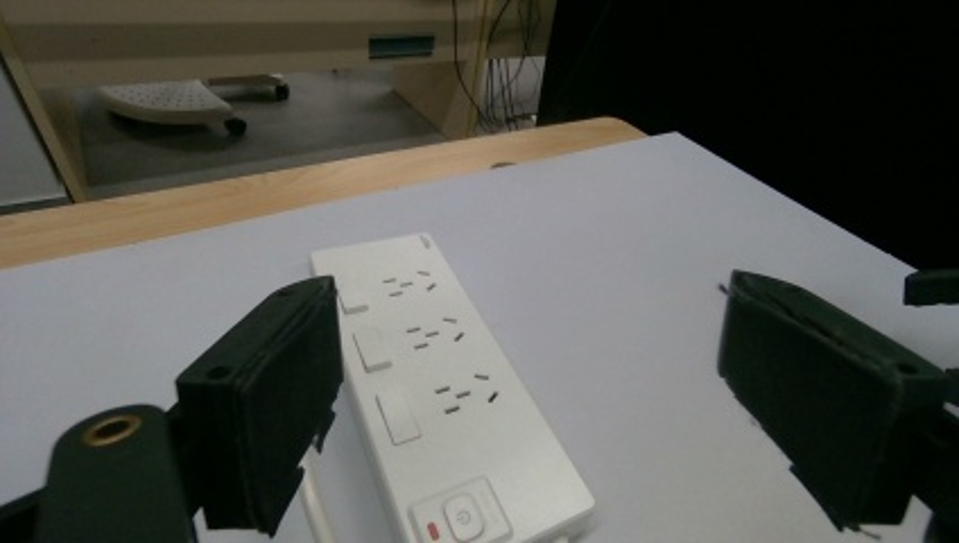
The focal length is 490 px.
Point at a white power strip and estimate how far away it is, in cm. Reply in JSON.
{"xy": [480, 480], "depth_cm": 22.1}
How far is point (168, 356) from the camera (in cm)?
27.6
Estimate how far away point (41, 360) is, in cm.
26.4
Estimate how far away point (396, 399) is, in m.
0.247
